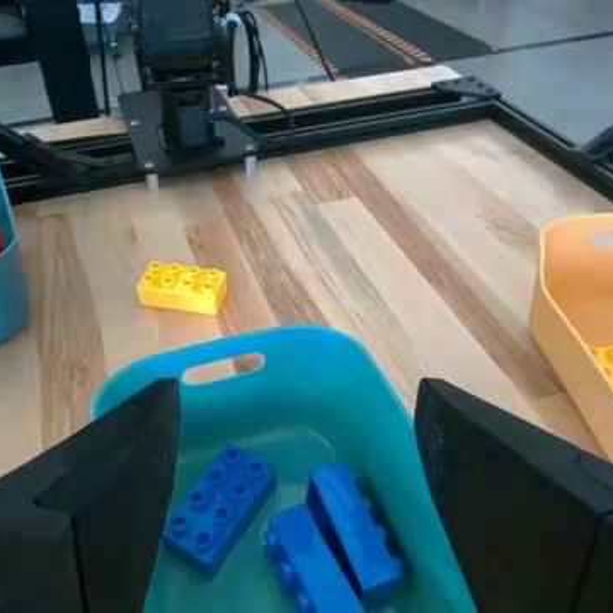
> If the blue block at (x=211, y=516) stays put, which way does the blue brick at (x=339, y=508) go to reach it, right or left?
left
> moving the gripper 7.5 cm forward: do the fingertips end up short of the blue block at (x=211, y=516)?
yes
